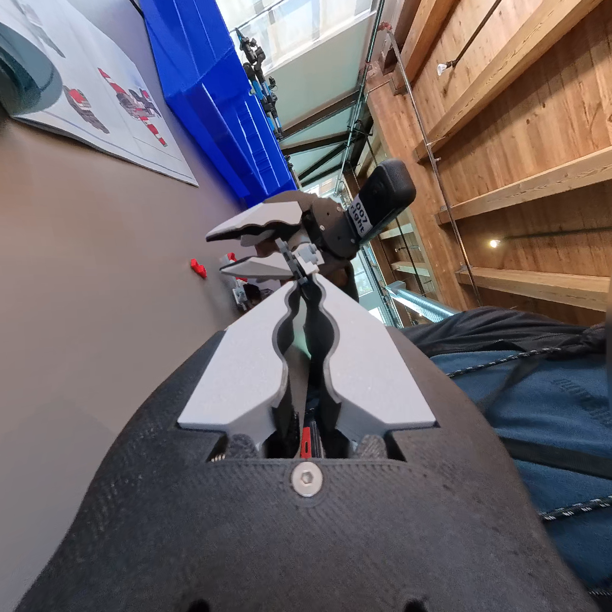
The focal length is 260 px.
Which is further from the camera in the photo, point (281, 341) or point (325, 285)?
point (325, 285)

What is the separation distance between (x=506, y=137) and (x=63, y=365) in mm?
4385

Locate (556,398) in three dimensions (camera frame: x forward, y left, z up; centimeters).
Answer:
(24.6, -24.0, -8.8)

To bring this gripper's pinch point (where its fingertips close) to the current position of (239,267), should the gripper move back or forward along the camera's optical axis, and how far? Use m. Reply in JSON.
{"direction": "forward", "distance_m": 0.063}

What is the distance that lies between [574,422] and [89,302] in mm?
366

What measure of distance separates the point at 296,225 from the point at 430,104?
540.6cm

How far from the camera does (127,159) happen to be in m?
0.180

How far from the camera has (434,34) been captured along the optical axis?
3.423 meters

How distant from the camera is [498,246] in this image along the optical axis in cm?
397.7

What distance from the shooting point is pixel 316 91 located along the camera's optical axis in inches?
179.43

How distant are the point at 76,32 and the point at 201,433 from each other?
0.964 feet

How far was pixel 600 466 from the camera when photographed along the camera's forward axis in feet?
0.632

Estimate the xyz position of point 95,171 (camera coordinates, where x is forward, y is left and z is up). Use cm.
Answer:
(14.8, 12.1, 7.8)

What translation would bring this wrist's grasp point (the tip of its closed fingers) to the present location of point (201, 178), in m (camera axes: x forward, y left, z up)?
(0.171, 0.132, 0.145)

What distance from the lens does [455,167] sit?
4.170 m

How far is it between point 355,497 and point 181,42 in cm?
48.6

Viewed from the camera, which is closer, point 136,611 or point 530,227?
point 136,611

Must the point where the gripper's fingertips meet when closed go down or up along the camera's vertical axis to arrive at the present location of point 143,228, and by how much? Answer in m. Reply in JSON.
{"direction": "up", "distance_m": 0.035}

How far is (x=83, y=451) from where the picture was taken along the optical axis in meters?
0.086

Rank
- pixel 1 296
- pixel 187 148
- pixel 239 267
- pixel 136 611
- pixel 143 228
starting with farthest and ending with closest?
pixel 187 148, pixel 239 267, pixel 143 228, pixel 1 296, pixel 136 611

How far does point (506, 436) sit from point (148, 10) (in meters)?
0.684

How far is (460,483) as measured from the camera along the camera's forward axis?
5.3 cm

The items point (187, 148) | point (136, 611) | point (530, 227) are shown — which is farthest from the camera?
point (530, 227)

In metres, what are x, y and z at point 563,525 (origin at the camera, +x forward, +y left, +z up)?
(0.179, -0.179, -0.153)

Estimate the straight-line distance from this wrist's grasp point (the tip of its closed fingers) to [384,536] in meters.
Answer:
0.123

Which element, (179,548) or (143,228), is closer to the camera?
(179,548)

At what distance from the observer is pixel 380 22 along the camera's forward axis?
11.819 feet
